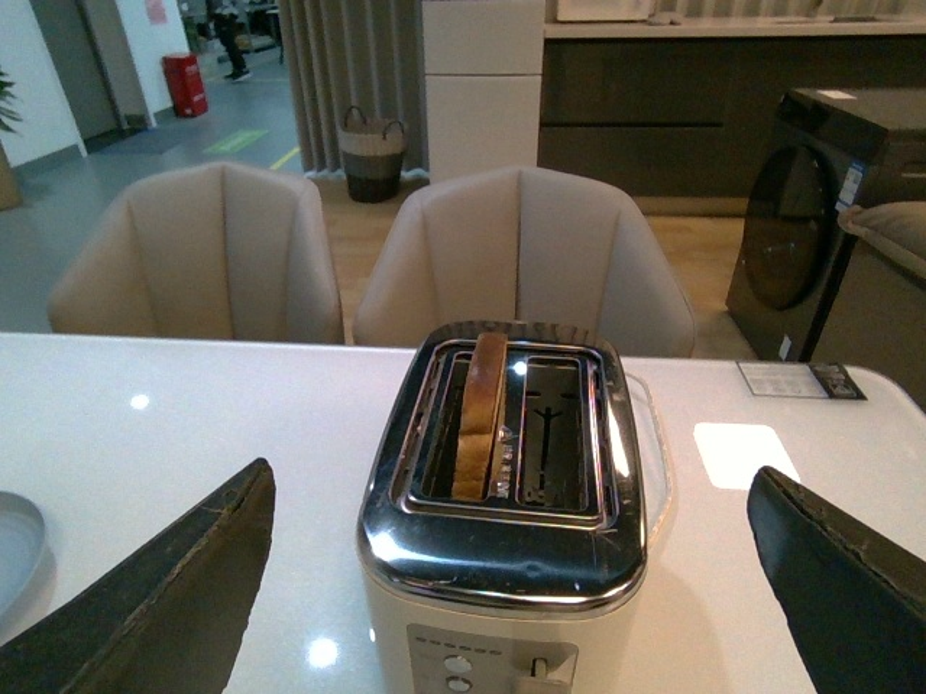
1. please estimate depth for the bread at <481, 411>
13.3 inches
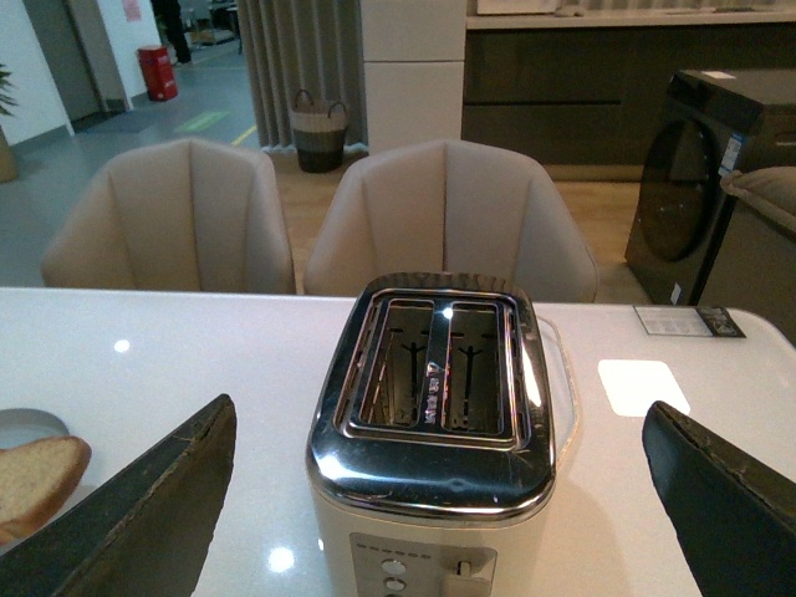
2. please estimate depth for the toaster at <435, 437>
11.9 inches
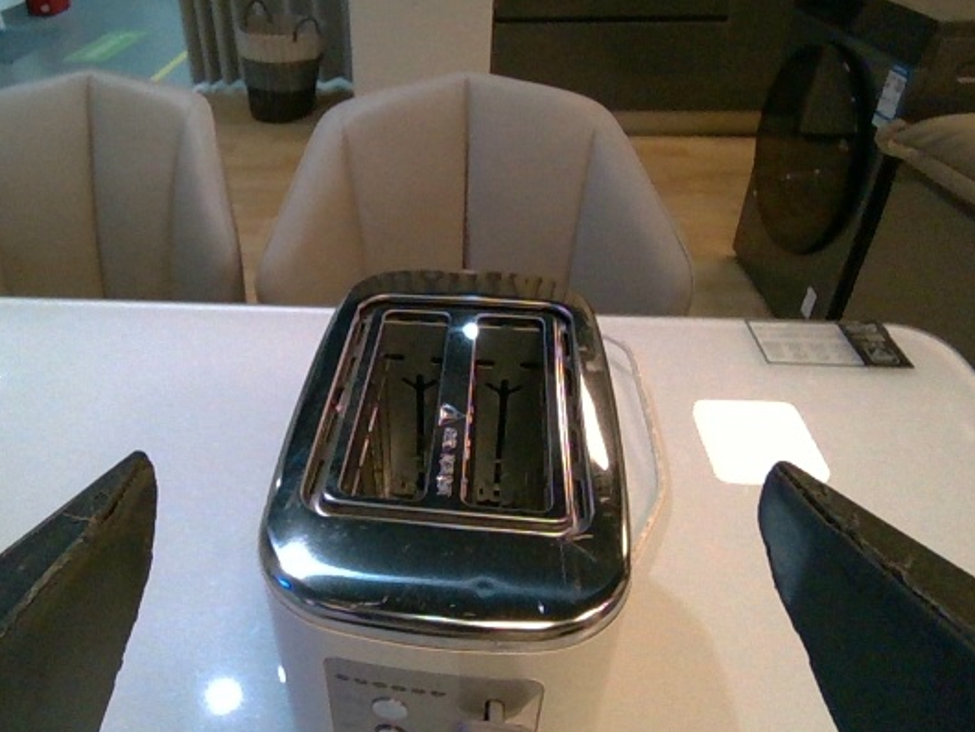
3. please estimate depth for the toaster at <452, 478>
12.5 inches
